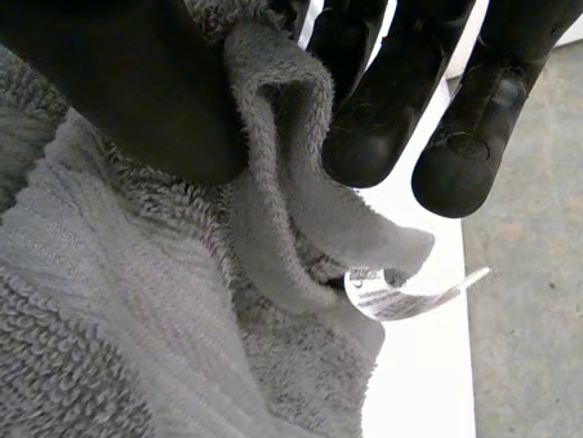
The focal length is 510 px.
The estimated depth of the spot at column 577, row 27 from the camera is 712 mm.
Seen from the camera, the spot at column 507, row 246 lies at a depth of 646 mm.
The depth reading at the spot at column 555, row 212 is 635 mm.
